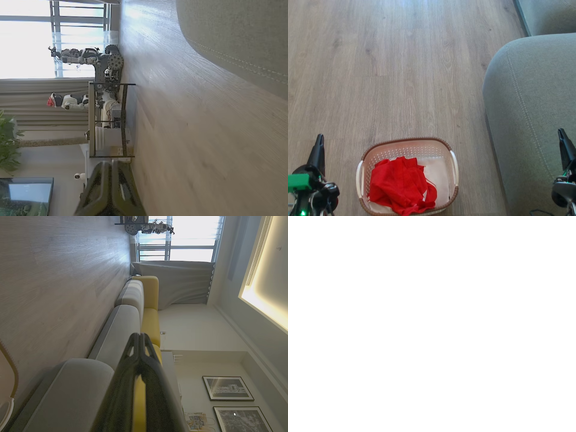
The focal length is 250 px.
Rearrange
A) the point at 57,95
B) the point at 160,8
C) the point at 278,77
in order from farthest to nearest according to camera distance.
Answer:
the point at 57,95 → the point at 160,8 → the point at 278,77

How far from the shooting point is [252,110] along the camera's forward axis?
0.761m

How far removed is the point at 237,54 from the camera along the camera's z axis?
1.054 ft

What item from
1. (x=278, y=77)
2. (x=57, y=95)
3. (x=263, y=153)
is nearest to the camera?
(x=278, y=77)

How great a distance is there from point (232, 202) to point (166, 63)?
0.891m

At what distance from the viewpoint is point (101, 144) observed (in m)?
2.480

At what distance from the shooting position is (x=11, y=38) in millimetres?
3536

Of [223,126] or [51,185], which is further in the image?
[51,185]

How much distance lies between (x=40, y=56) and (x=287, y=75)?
12.619 feet

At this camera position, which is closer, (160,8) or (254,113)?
(254,113)

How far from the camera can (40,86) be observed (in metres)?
3.602

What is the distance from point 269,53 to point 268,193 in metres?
0.547

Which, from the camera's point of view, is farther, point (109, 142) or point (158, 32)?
point (109, 142)

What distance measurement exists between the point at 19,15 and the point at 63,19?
0.629 m

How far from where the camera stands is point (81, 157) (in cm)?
306.0

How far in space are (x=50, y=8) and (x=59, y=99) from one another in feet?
4.222

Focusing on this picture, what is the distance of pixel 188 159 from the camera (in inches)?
48.07

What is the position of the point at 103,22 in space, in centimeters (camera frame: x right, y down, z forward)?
(-60.9, -124.9, 372.0)

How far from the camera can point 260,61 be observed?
0.288 meters

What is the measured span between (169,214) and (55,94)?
259.4 cm

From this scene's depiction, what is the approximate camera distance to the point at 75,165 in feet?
9.603

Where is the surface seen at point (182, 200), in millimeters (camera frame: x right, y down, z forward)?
(194, 475, 1306)

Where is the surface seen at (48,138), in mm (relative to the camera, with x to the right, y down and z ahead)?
(-1227, 397, 3090)
